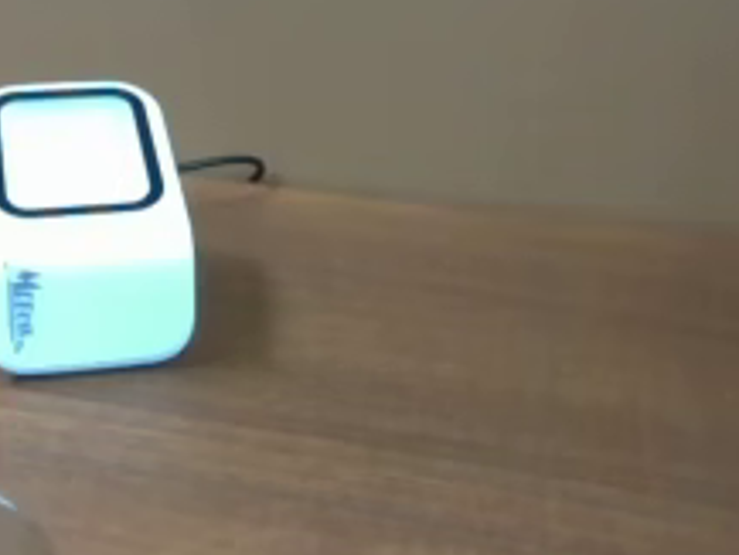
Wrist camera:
Please verify whether the lens is less than 30 in from the point at [526, 495]. Answer yes or no. Answer: Yes.
Please verify whether the lens is less than 10 in from the point at [693, 386]. Answer yes or no. Answer: No.
Please verify whether the lens is less than 13 in from the point at [549, 49]. Answer yes or no. Answer: No.
